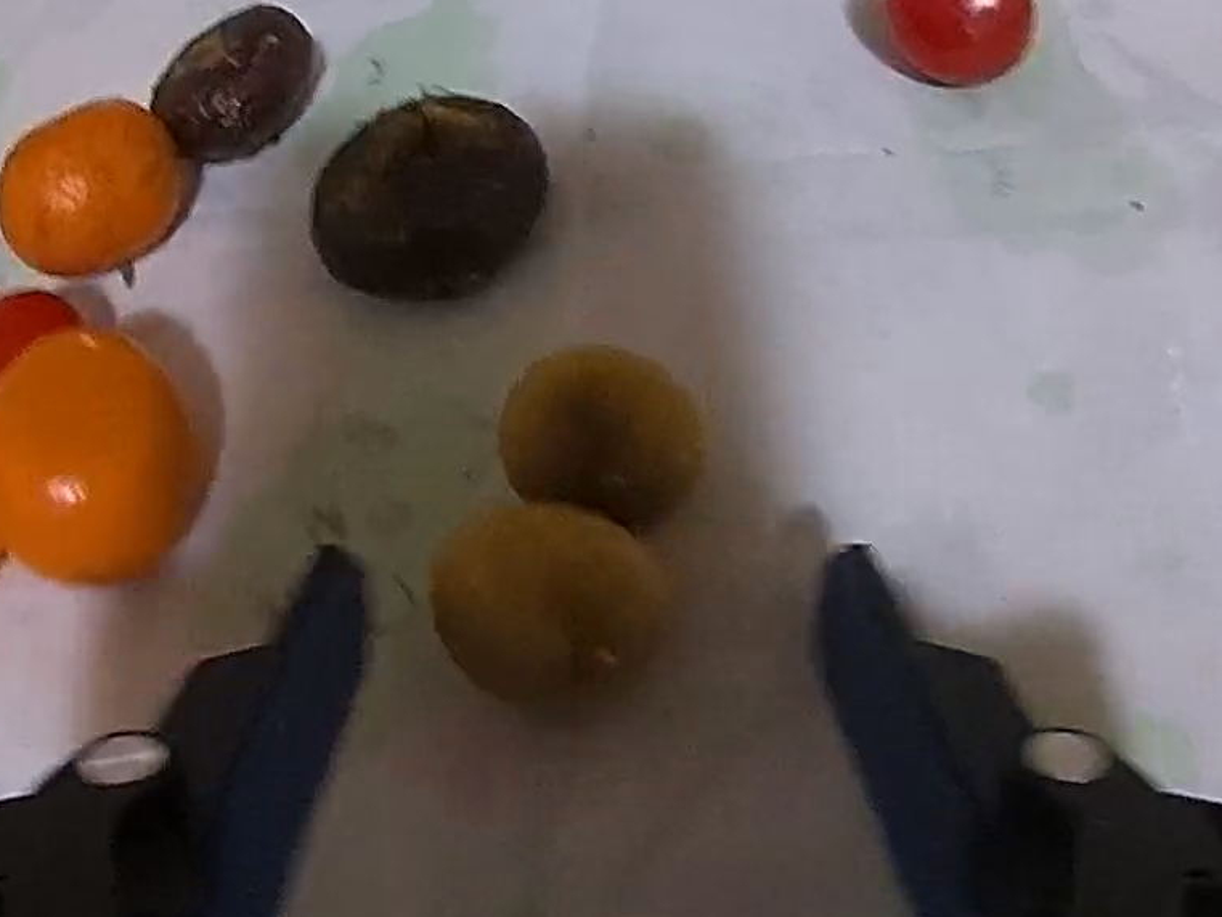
With the brown kiwi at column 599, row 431 as reference, answer right or left: where is the large orange at column 82, row 468 in the image?
left
Suppose the fingers open to 2 cm. Is the dark brown round fruit at column 431, row 199 narrow enough to slip between them?
no
The spot occupied by the dark brown round fruit at column 431, row 199 is where the large orange at column 82, row 468 needs to end up; what move in the camera's left/right, up/down and forward/back directions gets it there? Report lengths in centimeters.
4.8 to the right, 4.1 up, 2.8 forward
I need the image direction: is the brown kiwi up or down from the dark brown round fruit at column 431, row 199 in this shot?
down
